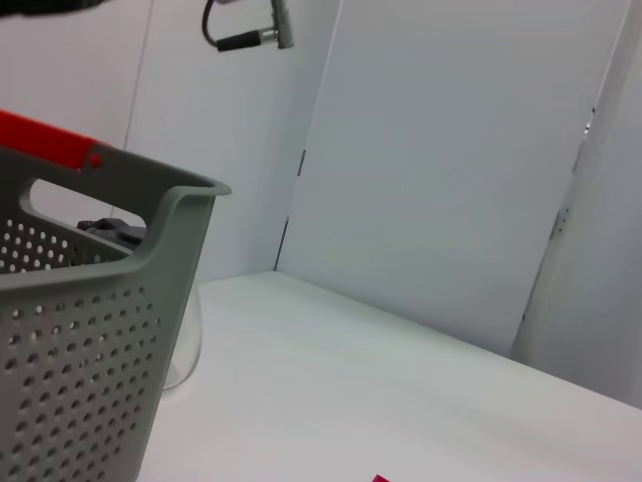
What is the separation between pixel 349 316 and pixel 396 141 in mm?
280

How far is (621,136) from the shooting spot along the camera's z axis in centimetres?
84.0

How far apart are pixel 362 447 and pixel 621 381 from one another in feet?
1.738

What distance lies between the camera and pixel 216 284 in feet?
2.793

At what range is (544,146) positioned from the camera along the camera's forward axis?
862 mm

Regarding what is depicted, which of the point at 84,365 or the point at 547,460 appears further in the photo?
the point at 547,460

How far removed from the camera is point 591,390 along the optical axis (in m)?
0.879

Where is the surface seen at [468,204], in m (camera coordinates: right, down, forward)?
(0.226, -0.061, 0.901)

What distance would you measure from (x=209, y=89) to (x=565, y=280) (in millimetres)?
556

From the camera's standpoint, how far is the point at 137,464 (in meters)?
0.354

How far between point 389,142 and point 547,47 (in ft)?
0.821

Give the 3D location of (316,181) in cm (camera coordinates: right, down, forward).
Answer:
(0.2, -10.4, 98.1)

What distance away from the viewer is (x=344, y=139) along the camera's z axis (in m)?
0.960

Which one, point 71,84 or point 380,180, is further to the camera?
point 380,180

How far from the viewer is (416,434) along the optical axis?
0.553 meters

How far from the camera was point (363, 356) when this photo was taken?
715mm

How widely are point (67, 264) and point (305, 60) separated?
0.585m

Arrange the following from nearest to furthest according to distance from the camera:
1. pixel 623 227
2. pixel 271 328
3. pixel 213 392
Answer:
pixel 213 392
pixel 271 328
pixel 623 227

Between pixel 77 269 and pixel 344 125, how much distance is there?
2.459 feet

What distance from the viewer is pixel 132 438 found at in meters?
0.336

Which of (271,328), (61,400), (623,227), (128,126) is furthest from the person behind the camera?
(623,227)

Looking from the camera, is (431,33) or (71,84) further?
(431,33)

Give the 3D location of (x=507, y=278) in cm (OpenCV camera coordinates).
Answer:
(27.9, 4.8, 89.0)
